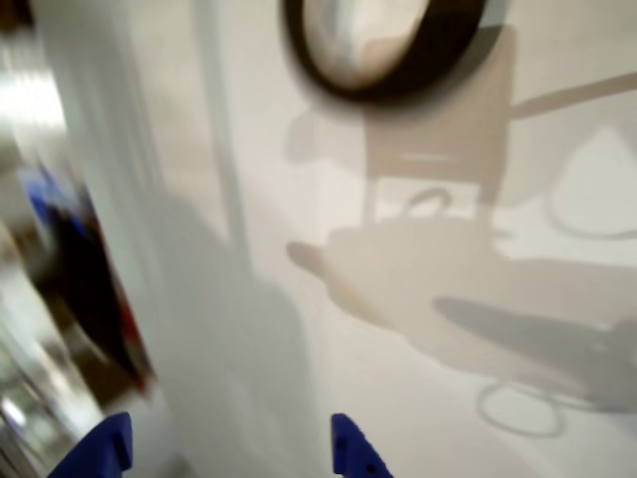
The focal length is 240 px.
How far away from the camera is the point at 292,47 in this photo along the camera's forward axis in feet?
0.457
